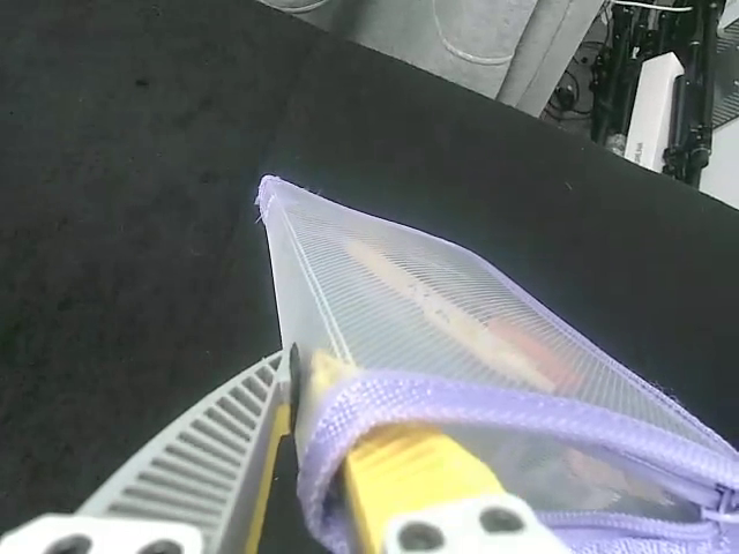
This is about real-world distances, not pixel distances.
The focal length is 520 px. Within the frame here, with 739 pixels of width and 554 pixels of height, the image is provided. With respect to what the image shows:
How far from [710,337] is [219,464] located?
0.375 meters

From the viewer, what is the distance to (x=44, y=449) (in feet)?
0.876

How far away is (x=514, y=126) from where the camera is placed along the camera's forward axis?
36.1 centimetres

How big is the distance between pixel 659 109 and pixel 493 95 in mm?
725

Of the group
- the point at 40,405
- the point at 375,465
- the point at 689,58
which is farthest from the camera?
the point at 689,58

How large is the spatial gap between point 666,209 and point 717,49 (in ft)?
3.156

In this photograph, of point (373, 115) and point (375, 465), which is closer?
point (375, 465)

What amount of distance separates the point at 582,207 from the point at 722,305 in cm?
12.0

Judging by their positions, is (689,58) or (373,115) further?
(689,58)

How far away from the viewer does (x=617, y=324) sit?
1.135ft

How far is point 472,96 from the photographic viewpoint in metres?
0.359

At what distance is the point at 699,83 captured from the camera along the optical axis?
104.1 centimetres

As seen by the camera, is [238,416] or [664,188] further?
[664,188]

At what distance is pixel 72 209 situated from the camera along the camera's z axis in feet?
0.962

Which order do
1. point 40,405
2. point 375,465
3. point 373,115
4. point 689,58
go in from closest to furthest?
point 375,465
point 40,405
point 373,115
point 689,58

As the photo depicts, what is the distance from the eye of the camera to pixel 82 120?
0.999 ft

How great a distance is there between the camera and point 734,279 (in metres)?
0.370

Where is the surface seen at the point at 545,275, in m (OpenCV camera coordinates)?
(0.124, 0.004, 0.344)

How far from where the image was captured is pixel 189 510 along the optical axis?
3.19 inches

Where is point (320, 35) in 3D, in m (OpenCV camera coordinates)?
(-0.023, -0.154, 0.346)

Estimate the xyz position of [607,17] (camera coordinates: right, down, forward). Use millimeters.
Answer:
(597, -594, 1244)

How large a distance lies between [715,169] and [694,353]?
0.791 m

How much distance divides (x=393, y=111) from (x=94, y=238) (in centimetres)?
19.8
